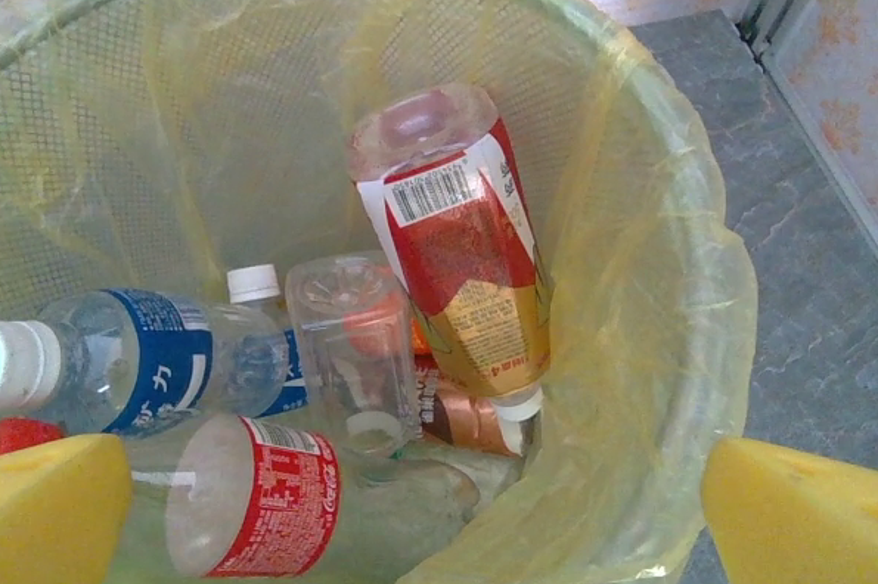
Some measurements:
Prompt: Project the fingertip-to-blue-capped bottle at column 111, row 359 vector onto the approach axis: how long is it?
[A] 2 inches
[B] 3 inches
[C] 7 inches
[D] 4 inches
Response: D

Prompt: What left/right and up/down correction puts the bin at column 148, row 112 dead ahead of the jaws?
[A] right 5 inches and up 1 inch
[B] left 5 inches and up 1 inch
Response: B

Prompt: how far left-right is the blue-capped bottle at column 111, row 359 relative to the hand
[A] right 5 inches
[B] left 5 inches
Response: B

Prompt: How far does the hand have to reach forward to get level with the bin at column 148, row 112?
[A] 4 inches
[B] 12 inches
[C] 3 inches
[D] 7 inches
Response: D

